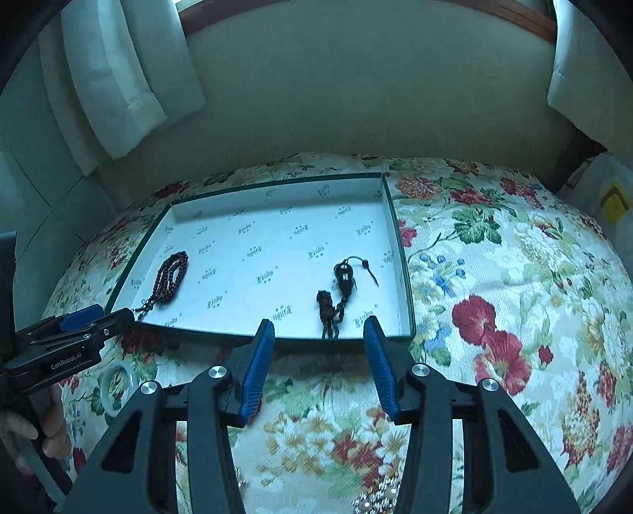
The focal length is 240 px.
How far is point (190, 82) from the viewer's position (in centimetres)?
31.8

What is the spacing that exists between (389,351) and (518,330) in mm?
175

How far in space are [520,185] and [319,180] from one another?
384mm

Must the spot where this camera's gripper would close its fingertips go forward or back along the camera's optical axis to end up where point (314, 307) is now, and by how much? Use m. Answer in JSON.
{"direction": "forward", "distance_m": 0.086}

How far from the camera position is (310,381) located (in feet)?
0.572

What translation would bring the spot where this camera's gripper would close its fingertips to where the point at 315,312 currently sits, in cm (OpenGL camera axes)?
(-0.5, -0.6, -8.3)

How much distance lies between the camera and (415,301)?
0.205 metres

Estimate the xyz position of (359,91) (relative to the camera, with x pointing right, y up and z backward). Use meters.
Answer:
(0.080, 0.341, -0.385)

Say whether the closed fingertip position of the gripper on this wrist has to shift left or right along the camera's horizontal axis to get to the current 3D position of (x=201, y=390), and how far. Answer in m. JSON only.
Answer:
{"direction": "left", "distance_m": 0.039}

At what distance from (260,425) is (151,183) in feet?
2.377

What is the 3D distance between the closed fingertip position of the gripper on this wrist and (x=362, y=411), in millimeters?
81

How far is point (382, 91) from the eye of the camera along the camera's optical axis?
1.240 ft

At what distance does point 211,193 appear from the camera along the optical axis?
323mm

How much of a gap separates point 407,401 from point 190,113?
0.535 m

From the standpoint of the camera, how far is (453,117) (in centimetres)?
38.6

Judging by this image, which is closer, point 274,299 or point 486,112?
point 274,299

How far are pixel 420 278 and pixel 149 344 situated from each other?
0.297 m

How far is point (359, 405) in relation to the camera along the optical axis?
15.6 centimetres

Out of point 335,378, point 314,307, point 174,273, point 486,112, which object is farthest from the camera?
point 486,112

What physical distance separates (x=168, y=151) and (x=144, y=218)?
0.200 m

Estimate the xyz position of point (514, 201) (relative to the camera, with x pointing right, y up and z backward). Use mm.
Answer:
(325, 106, -296)

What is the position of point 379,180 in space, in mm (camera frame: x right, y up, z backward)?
(76, 106, -288)

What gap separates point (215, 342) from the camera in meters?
0.198

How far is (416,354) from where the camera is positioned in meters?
0.174

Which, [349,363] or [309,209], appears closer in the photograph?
[349,363]

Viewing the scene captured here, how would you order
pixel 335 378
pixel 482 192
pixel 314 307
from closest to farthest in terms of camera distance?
pixel 335 378
pixel 314 307
pixel 482 192
